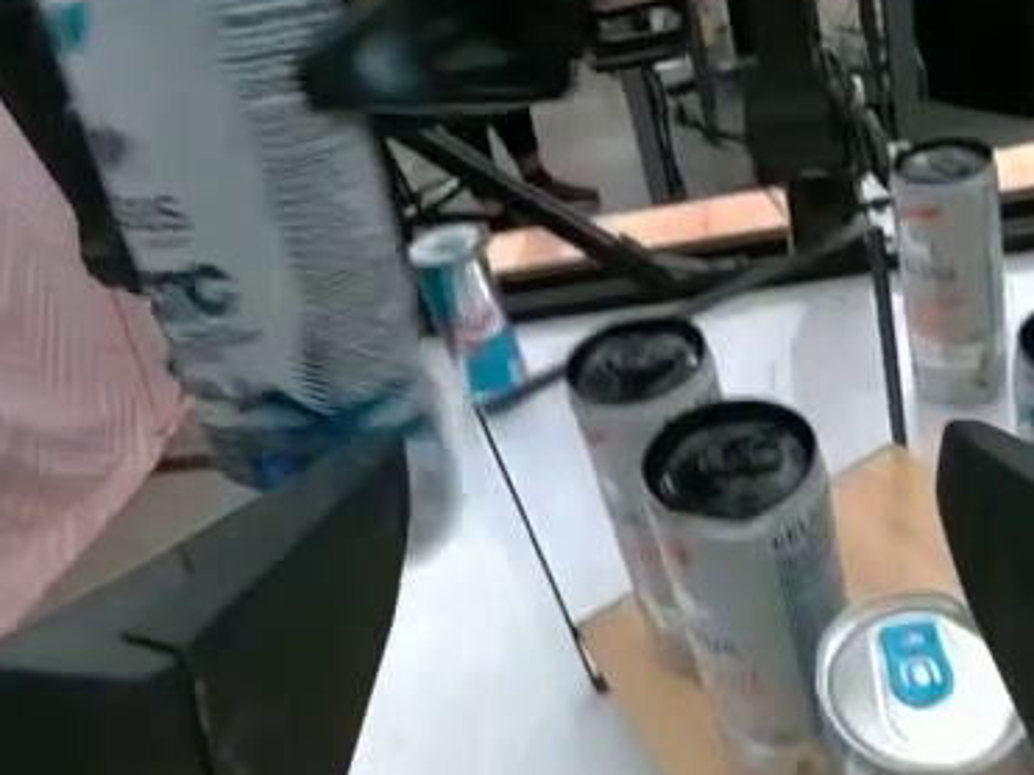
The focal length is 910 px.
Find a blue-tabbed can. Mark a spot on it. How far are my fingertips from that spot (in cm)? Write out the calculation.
Where the fingertips would meet: at (681, 474), depth: about 10.9 cm
Blue-tabbed can: at (458, 282), depth: about 62.6 cm
Forward = object depth - fingertip depth = 62.6 - 10.9 = 51.7 cm
Right of the fingertips: about -10.4 cm
Down from the fingertips: about -4.4 cm
Distance = sqrt(forward^2 + right^2 + down^2) = sqrt(51.7^2 + (-10.4)^2 + (-4.4)^2) = 52.9 cm
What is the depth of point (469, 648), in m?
0.50
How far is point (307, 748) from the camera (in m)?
0.07
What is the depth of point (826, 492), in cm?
27.1
